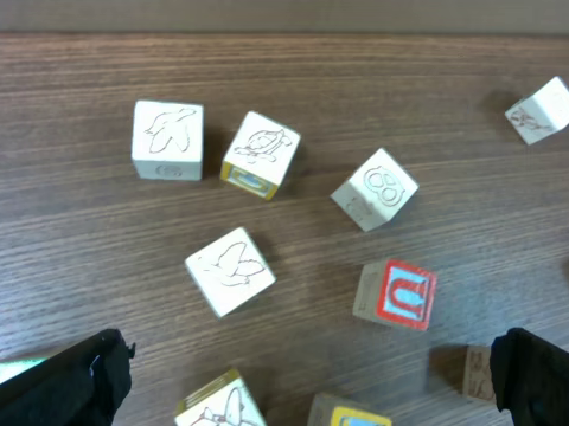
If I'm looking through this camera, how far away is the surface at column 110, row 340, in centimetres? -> approx. 9.2 cm
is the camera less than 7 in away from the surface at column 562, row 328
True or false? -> false
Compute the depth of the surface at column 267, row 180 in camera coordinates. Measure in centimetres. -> approx. 19.2 cm
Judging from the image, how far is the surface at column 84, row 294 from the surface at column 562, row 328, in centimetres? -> approx. 28.5 cm
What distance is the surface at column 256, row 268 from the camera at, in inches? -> approx. 6.9 in
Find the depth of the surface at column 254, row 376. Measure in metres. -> approx. 0.194 m
